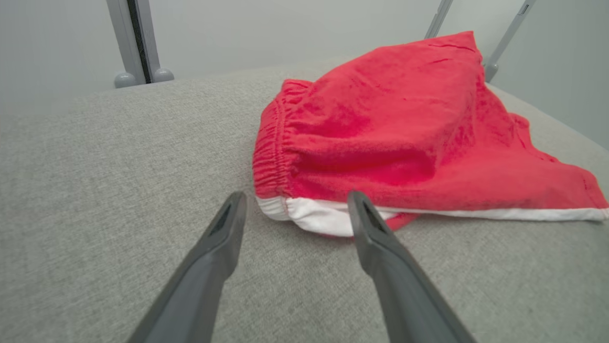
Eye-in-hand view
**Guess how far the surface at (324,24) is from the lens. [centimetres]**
71.4 cm.

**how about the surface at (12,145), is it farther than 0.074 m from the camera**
Yes.

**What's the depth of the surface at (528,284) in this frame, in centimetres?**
15.1 cm.

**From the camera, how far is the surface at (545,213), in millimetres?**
190 mm.

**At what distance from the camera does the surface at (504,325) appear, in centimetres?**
13.0 cm.

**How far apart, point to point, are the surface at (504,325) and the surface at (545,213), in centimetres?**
10.9 cm.

